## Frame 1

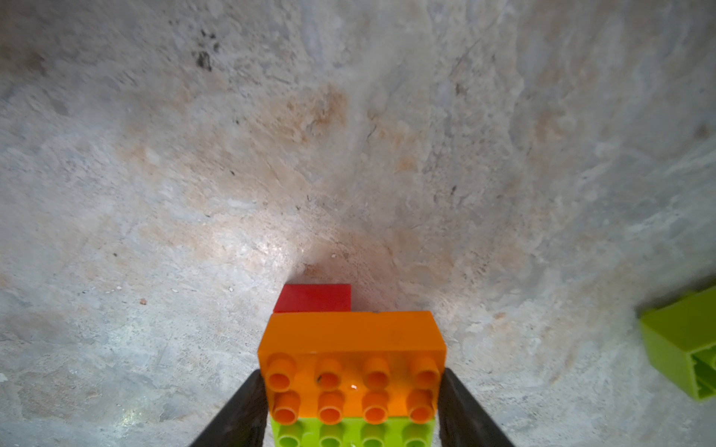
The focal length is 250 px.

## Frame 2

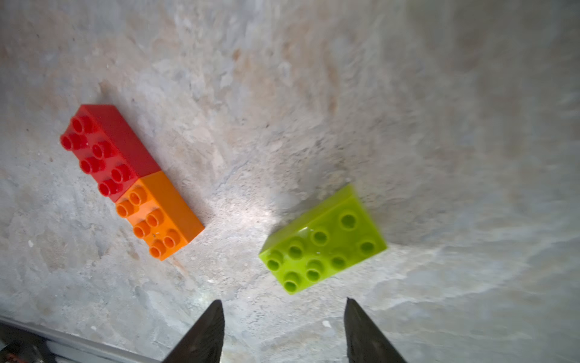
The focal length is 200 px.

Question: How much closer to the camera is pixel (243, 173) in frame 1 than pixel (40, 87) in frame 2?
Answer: 47 mm

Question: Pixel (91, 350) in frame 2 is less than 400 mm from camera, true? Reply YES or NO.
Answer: YES

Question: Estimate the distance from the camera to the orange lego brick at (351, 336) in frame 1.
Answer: 88 mm

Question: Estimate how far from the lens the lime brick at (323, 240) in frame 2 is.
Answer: 103 mm

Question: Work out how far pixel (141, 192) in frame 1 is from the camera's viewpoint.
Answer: 100 mm

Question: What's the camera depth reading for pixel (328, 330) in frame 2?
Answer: 152 mm

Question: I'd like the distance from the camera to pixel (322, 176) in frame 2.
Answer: 115 mm

